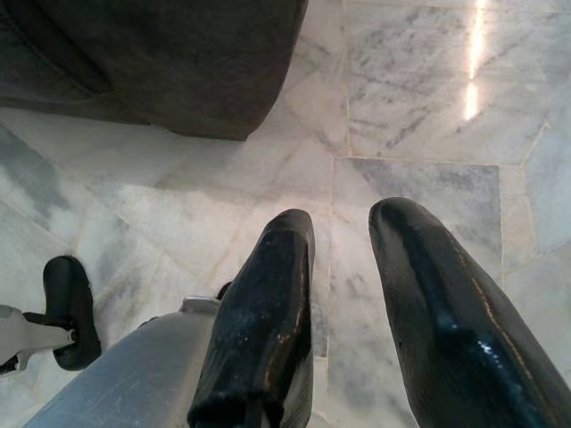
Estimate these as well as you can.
Given the spot at pixel (381, 193) and the spot at pixel (268, 287), the farther one from the lens is the spot at pixel (381, 193).
The spot at pixel (359, 82) sits 673 mm from the camera.
The spot at pixel (388, 132) lies at roughly 667 mm from the camera.
The spot at pixel (100, 172) appears at a camera distance of 647 mm.
